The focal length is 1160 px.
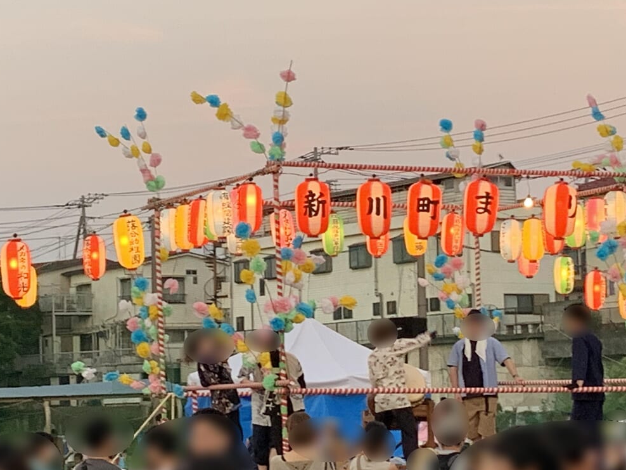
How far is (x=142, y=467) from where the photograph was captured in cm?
562

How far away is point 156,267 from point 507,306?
77.8 feet

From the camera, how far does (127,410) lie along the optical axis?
18.4m

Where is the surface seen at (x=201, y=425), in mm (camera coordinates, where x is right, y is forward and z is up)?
(-461, 4768, -786)

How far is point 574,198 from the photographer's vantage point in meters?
15.2

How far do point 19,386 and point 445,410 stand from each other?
32841mm

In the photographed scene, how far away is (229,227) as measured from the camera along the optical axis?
1499cm

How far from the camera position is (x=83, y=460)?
6.34 meters

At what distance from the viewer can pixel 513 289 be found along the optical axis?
121ft

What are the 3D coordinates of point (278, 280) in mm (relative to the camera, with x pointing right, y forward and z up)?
(-366, 12254, -484)

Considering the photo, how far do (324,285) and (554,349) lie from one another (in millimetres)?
10031

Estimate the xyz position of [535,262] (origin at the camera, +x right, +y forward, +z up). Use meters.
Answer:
(3.62, 18.83, -0.44)

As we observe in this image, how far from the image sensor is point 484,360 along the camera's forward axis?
44.2 ft

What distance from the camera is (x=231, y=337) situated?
41.1 ft

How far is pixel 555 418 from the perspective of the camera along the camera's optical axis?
843 inches

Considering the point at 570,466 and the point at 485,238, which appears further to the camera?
the point at 485,238

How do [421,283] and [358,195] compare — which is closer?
[358,195]

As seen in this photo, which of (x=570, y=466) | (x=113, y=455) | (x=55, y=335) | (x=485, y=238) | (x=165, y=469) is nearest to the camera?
(x=570, y=466)

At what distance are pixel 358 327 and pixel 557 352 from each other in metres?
7.31

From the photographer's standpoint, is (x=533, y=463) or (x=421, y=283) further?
(x=421, y=283)

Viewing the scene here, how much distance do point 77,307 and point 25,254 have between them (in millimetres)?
25932

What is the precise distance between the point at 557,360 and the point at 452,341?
326 cm

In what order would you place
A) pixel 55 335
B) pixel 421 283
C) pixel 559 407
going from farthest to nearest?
pixel 55 335 → pixel 559 407 → pixel 421 283
